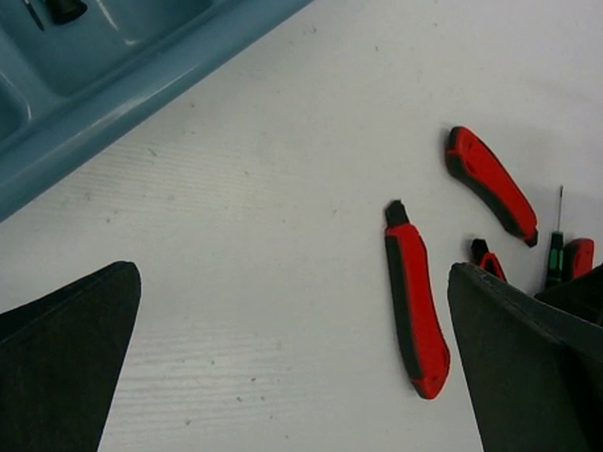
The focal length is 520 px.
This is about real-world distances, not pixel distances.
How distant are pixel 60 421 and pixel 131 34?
25.3 cm

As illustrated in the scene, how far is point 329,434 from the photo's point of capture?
386 mm

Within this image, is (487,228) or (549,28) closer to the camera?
(487,228)

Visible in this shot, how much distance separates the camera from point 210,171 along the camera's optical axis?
33.8 centimetres

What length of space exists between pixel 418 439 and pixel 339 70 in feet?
1.012

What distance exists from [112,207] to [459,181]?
0.294 m

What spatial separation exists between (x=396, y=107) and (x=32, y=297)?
0.295m

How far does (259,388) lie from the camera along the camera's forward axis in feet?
1.171

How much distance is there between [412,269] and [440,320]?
0.066m

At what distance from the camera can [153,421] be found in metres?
0.320

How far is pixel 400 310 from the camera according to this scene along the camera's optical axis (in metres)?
0.409

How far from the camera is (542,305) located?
4.13 inches

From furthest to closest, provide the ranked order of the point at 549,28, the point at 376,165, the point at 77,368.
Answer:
the point at 549,28, the point at 376,165, the point at 77,368

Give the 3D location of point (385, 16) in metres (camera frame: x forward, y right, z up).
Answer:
(0.411, 0.068, 0.170)

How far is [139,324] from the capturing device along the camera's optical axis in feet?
1.034

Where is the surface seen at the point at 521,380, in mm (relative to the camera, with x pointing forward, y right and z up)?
(98, 42, -29)

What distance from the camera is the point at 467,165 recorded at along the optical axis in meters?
0.434

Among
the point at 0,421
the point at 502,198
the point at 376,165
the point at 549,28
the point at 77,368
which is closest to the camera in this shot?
the point at 0,421

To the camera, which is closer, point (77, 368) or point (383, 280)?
point (77, 368)

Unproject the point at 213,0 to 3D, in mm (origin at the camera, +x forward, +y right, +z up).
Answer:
(281, -49, 124)

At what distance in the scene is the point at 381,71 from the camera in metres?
0.410

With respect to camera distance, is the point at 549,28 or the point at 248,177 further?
the point at 549,28

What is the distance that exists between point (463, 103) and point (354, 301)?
0.207 metres
